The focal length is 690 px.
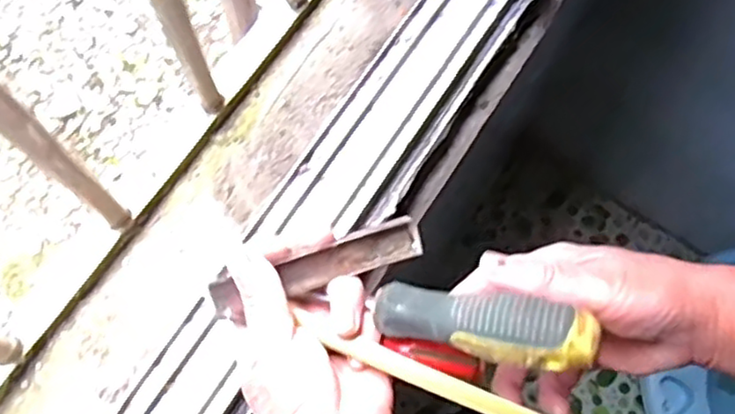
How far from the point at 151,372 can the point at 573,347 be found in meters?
0.28

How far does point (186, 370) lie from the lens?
1.501ft

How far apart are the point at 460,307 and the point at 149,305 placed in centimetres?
24.4

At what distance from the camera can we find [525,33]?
56.0 cm

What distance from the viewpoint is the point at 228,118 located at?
0.52 metres

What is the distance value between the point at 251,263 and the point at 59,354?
208 millimetres

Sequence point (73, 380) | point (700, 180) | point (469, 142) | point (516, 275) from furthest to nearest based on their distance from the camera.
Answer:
point (700, 180) → point (469, 142) → point (73, 380) → point (516, 275)

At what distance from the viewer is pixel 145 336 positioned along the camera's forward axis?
0.47 metres

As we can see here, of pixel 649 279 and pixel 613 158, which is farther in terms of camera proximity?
pixel 613 158

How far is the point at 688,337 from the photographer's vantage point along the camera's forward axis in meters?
0.34

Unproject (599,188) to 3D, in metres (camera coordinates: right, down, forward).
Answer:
(0.593, -0.046, 1.771)

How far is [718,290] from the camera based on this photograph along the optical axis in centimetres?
34.2

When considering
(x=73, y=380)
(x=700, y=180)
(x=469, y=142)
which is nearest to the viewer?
(x=73, y=380)

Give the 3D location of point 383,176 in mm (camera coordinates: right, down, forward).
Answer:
(11, -22, 495)

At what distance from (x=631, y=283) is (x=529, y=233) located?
1529 mm

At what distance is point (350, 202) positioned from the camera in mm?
493

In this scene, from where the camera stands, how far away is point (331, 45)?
53.9 centimetres

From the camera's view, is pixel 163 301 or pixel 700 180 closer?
pixel 163 301

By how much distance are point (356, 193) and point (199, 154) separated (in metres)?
0.12

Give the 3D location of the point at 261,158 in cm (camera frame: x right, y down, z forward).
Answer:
(-7.8, -3.5, 51.0)

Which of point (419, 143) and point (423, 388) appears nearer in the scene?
point (423, 388)

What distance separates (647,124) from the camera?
153.5 cm

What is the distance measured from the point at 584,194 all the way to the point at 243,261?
161.8cm
